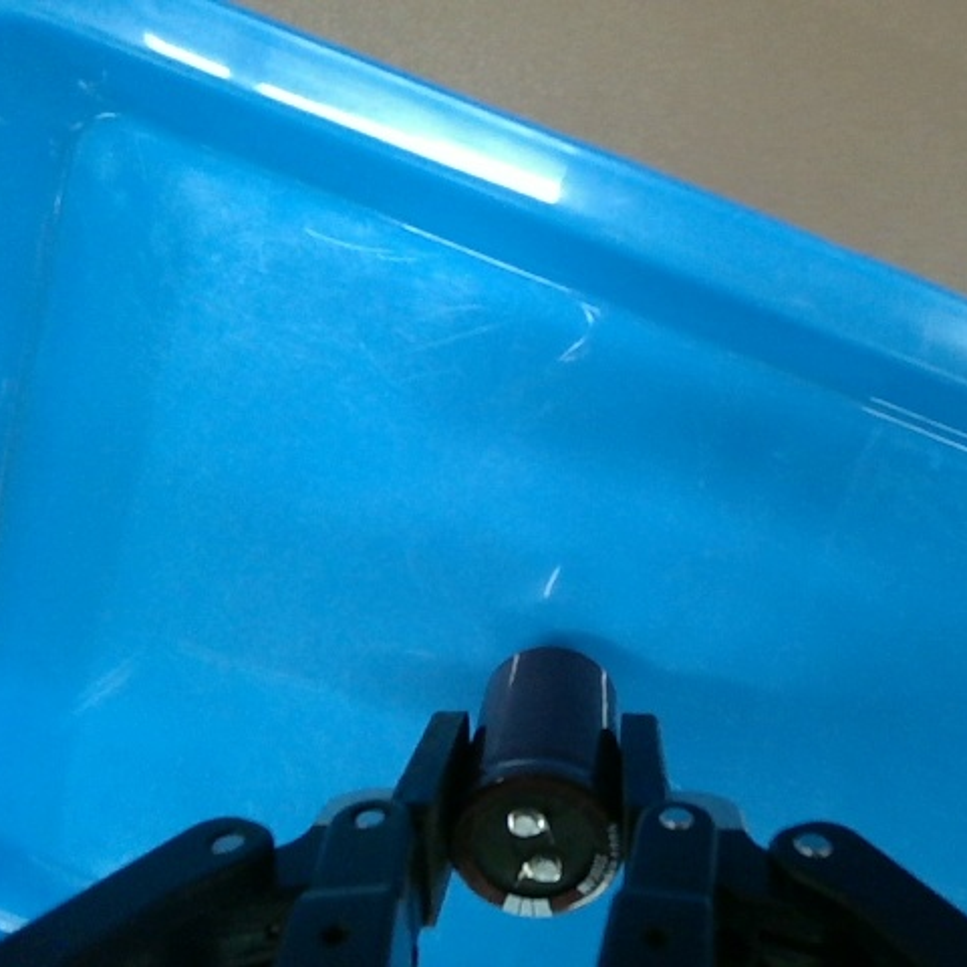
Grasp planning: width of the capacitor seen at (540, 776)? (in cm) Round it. 3 centimetres
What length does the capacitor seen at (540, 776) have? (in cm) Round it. 5 centimetres
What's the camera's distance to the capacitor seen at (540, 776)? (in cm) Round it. 13 centimetres
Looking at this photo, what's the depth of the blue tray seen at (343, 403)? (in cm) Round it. 17 centimetres
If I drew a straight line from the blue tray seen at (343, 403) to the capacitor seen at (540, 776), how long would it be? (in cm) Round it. 9 centimetres
